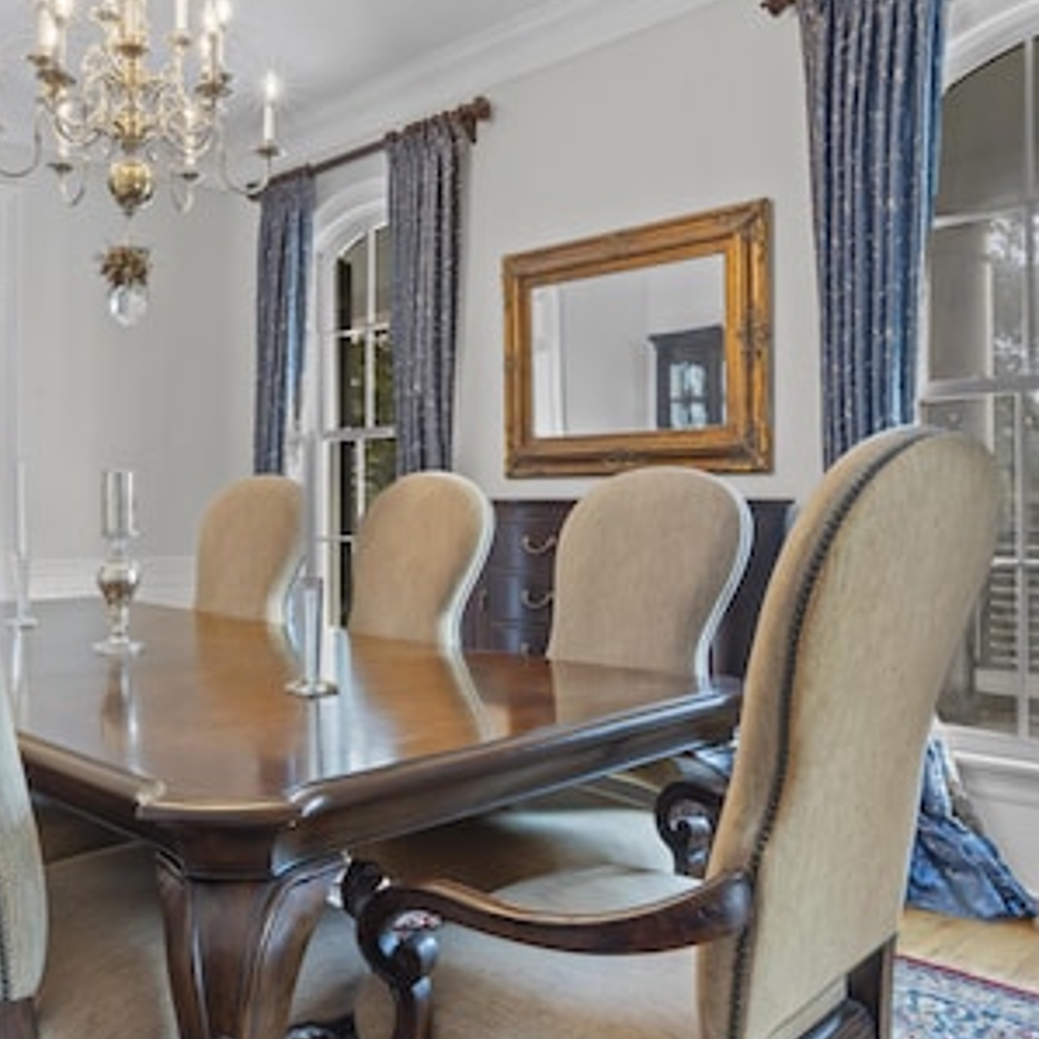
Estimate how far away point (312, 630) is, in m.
1.822
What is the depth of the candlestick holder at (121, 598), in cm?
236.8
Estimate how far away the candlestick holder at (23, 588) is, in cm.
277.7
